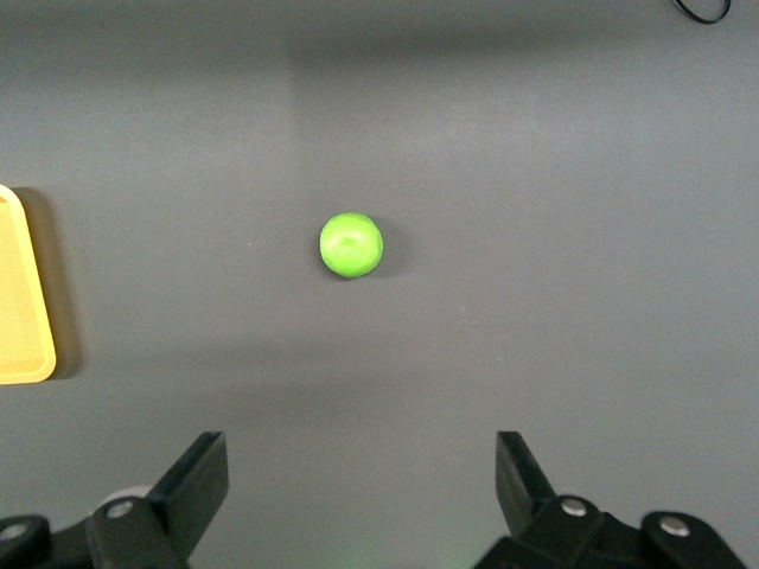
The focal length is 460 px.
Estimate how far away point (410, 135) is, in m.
0.571
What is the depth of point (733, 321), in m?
0.605
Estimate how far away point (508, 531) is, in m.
0.675
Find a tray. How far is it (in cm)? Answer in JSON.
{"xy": [21, 301], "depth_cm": 62.2}
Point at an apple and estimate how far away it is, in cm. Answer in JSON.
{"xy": [351, 247], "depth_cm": 52.9}
